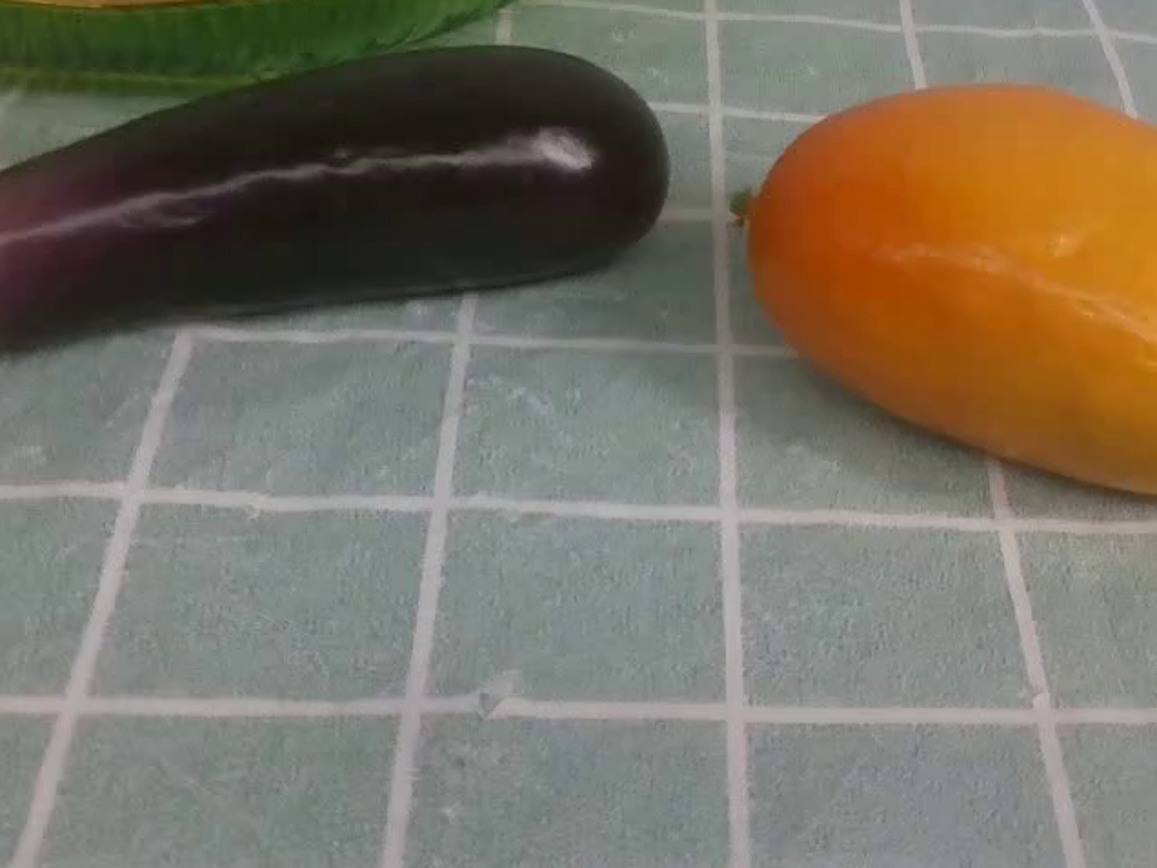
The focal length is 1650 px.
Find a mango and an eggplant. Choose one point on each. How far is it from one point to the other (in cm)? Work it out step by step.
Mango: pixel (1103, 290), depth ≈ 26.1 cm
Eggplant: pixel (284, 181), depth ≈ 28.6 cm
Gap across the image ≈ 13.9 cm
Depth gap = 28.6 - 26.1 = 2.5 cm
Straight-line distance = sqrt(gap across the image^2 + depth gap^2) = sqrt(13.9^2 + 2.5^2) = 14.1 cm
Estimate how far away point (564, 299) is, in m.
0.316
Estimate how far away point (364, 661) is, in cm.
25.2
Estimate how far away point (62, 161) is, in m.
0.284
